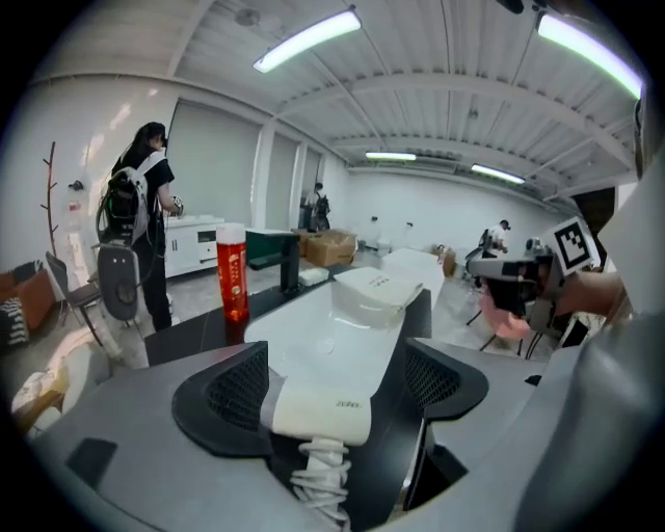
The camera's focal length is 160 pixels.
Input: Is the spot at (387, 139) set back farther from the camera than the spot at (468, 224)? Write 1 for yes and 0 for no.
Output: 0
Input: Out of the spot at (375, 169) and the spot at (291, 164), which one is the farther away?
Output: the spot at (375, 169)
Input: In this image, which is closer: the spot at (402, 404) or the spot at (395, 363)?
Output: the spot at (402, 404)
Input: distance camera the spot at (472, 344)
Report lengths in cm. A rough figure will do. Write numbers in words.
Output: one hundred thirty-two centimetres
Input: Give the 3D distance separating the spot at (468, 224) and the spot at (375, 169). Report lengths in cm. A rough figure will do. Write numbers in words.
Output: three hundred seven centimetres
